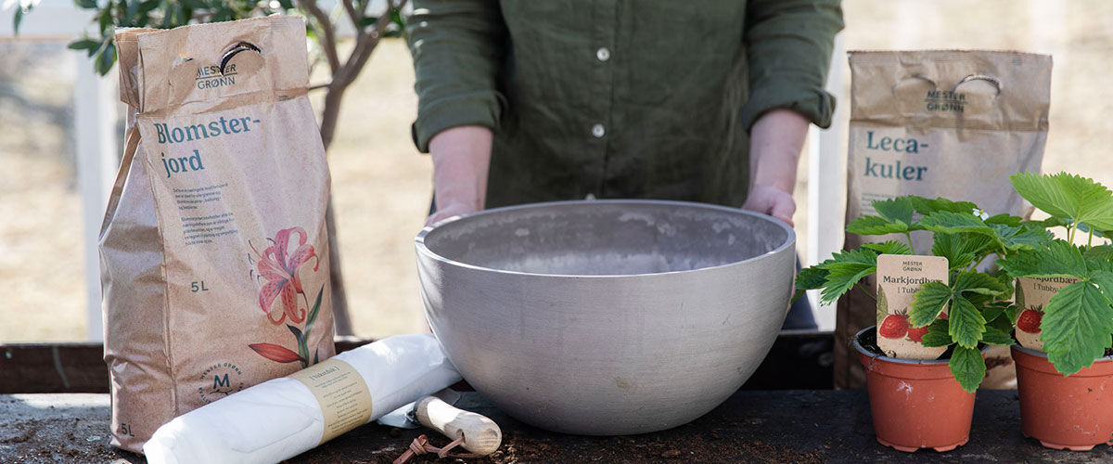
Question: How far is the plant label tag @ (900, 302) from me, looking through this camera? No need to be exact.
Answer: 1.2 meters

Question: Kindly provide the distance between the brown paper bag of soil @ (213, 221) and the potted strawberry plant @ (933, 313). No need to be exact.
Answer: 0.6 meters

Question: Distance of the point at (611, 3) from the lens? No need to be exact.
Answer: 1.6 meters

